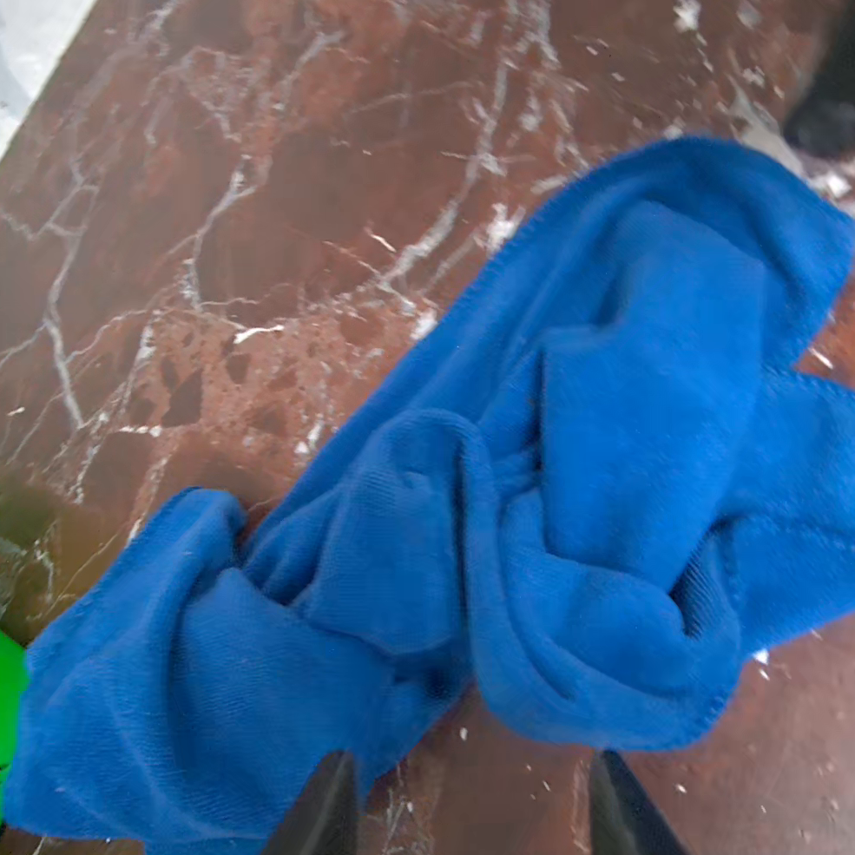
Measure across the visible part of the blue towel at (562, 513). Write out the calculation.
Real size: about 26.1 cm
Edge pixels: (117, 837), (821, 326)
Size in pixels = sqrt((821 - 117)^2 + (837 - 326)^2) = 870 px
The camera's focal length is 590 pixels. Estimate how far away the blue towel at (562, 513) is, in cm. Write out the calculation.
Distance from the camera = focal length * real size / size in pixels = 590 * 26.1 / 870 = 17.7 cm
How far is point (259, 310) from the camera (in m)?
0.281
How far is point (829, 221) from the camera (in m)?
0.189
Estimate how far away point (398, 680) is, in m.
0.190
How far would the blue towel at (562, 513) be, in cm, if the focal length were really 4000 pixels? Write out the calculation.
Distance from the camera = focal length * real size / size in pixels = 4000 * 26.1 / 870 = 120.0 cm
